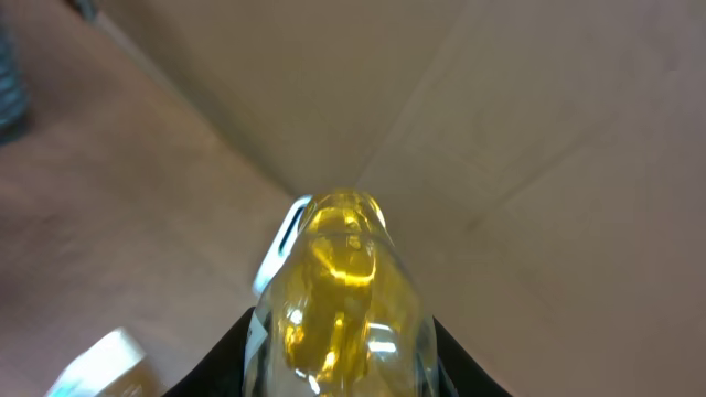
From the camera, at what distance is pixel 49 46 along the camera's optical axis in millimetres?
593

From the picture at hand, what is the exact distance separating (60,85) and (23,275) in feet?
1.042

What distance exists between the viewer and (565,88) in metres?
0.285

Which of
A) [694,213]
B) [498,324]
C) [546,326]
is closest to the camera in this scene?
[694,213]

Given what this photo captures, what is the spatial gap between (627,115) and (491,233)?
0.177 metres

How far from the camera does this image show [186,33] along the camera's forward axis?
0.546 meters

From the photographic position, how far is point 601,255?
0.341m

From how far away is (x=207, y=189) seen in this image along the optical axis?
53.8 centimetres

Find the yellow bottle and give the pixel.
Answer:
(342, 275)

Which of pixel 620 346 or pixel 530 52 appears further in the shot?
pixel 620 346

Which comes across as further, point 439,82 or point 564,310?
point 564,310

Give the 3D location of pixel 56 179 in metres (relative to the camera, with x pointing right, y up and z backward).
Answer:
(-0.393, 0.024, -0.475)

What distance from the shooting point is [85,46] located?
24.35 inches

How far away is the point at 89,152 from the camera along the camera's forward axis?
1.679ft

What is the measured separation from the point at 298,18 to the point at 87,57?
0.441 meters

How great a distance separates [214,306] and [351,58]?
1.119 ft

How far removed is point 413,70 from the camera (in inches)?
13.86

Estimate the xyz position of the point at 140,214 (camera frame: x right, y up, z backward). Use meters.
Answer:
(-0.286, -0.024, -0.486)
